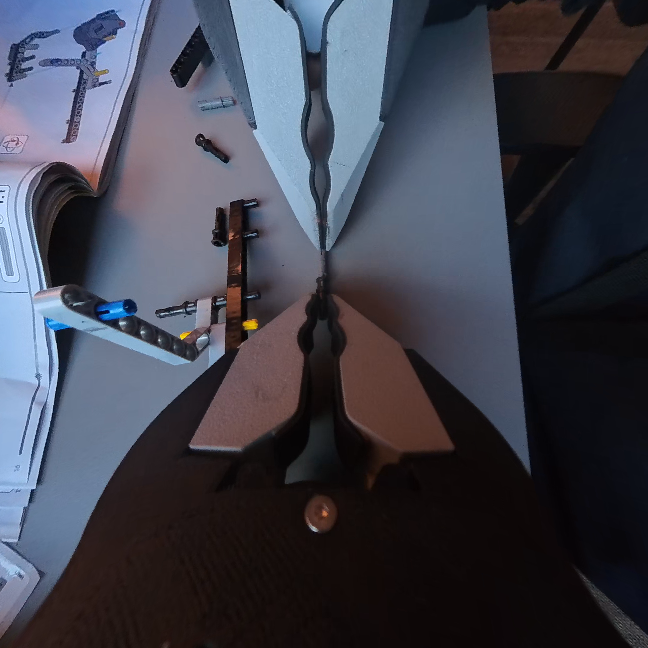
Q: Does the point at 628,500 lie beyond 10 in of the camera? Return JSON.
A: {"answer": false}
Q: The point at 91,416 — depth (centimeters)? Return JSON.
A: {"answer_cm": 14.1}
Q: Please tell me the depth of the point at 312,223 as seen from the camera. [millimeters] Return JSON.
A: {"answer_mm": 145}
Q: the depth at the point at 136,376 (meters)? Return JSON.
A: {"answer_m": 0.146}
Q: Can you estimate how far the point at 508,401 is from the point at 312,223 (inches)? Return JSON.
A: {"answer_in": 5.4}
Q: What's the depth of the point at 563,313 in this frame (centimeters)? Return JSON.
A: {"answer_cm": 16.3}
